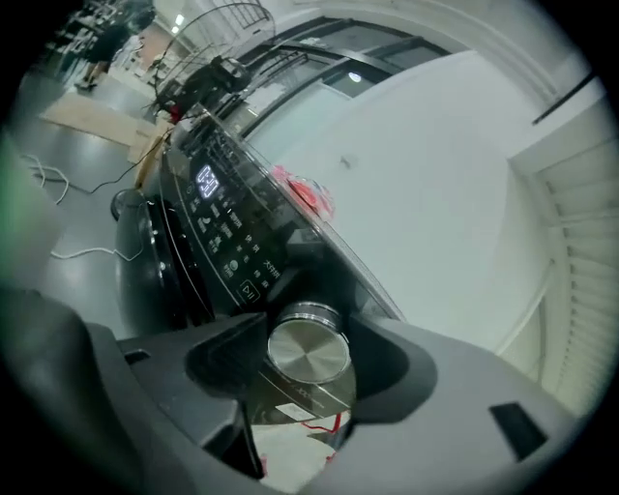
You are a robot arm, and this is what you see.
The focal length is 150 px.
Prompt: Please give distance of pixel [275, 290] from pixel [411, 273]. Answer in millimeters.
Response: 892 mm

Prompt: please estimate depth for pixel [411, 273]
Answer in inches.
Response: 28.8 in

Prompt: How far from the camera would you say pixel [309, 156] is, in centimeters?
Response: 90.6 cm

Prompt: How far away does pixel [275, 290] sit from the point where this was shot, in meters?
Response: 0.104 m

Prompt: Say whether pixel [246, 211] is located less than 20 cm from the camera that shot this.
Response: Yes

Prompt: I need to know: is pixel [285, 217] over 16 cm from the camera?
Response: No

